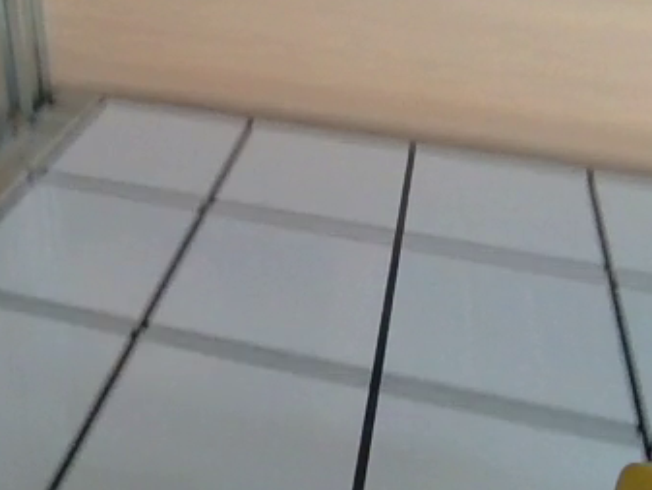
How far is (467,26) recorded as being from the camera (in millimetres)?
458

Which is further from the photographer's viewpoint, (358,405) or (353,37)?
(353,37)

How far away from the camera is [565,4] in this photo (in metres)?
0.445

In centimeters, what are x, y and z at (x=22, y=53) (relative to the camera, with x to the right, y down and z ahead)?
(-20.4, -12.9, 49.0)

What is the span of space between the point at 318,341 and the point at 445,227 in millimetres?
113

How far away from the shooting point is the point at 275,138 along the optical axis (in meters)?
0.462

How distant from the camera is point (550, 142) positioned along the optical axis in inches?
19.10

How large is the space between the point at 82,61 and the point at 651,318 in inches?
14.78

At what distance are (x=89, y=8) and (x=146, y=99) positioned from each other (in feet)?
0.230

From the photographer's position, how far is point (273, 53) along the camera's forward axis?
0.483 metres

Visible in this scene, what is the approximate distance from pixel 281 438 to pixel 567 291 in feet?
0.530

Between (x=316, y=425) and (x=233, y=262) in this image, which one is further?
(x=233, y=262)

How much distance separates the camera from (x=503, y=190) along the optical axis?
1.430 feet

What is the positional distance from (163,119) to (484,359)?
0.831 ft

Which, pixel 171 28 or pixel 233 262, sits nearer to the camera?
pixel 233 262

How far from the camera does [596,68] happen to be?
46.0 cm

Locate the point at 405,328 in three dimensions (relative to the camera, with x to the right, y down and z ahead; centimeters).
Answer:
(3.3, 3.5, 33.6)

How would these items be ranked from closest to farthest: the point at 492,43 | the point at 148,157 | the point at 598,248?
the point at 598,248, the point at 148,157, the point at 492,43

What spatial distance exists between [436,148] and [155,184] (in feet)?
0.561

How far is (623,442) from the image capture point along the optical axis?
0.297 metres

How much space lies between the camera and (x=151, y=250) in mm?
360

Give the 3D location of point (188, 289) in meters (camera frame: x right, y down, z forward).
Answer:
(-0.062, 0.020, 0.340)

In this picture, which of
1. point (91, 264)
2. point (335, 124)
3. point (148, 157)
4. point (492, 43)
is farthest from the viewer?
point (335, 124)
